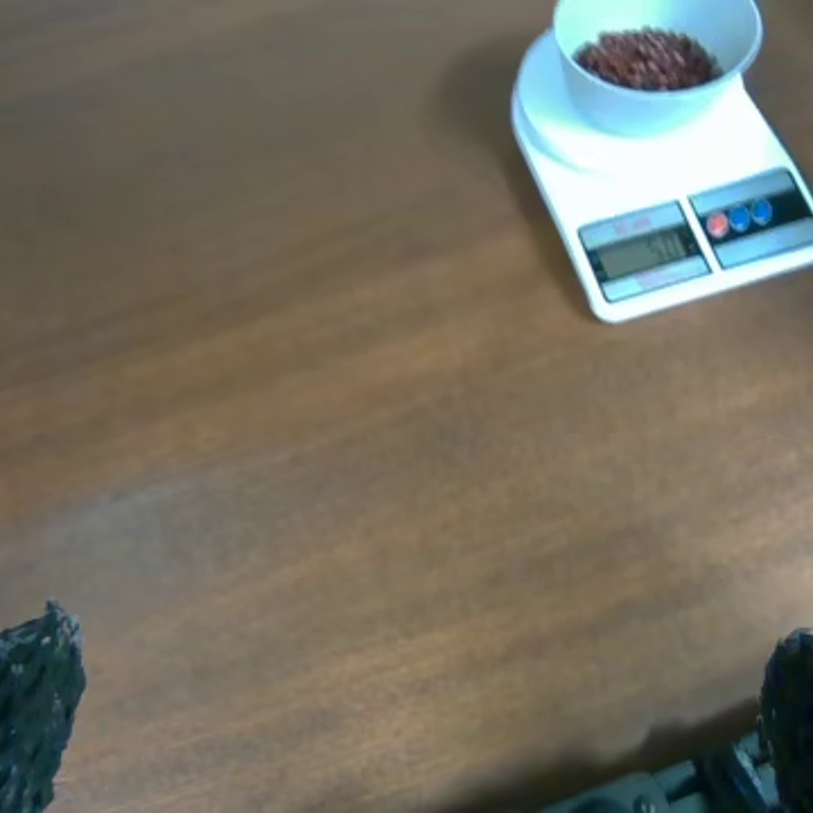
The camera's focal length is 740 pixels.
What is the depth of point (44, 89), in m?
0.567
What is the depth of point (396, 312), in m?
0.459
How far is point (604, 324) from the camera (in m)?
0.446
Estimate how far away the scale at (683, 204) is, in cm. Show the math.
Real size ≈ 15.6 cm
Opposite edges: (546, 207), (759, 112)
Size in pixels = √((759 − 546)² + (207 − 112)²) = 233 px
Distance = focal length × real size ÷ size in pixels = 740 × 15.6 ÷ 233 = 49.5 cm
